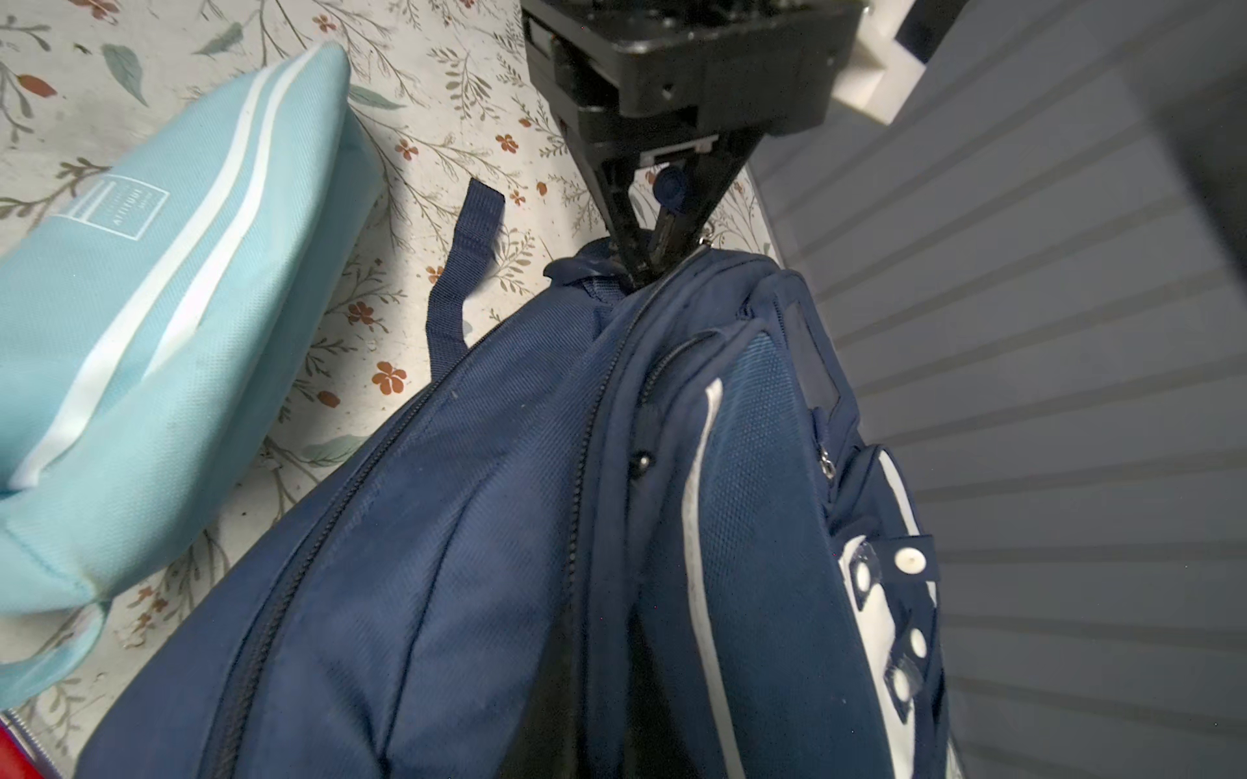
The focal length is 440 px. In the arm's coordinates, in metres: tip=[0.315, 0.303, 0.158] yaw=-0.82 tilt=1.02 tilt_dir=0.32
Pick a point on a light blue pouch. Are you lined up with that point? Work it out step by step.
Light blue pouch: pixel (188, 263)
Spot straight below the gripper: (418, 608)
Gap right in the picture ≈ -0.110 m
Gap up in the picture ≈ 0.112 m
Picture right, in the arm's axes = (cos(yaw), sin(yaw)) = (cos(-0.82), sin(-0.82)) = (0.682, -0.731)
Picture up, in the arm's axes = (-sin(yaw), cos(yaw)) = (0.731, 0.682)
Move = gap right × picture right + gap up × picture up = -0.110 × (0.682, -0.731) + 0.112 × (0.731, 0.682) = (0.007, 0.157) m
Goal = tip + move = (0.315, 0.303) + (0.007, 0.157) = (0.322, 0.460) m
Distance to move = √(0.007² + 0.157²) = 0.157 m
Lined up (within 0.02 m)? 0.157 ≥ 0.02, so no
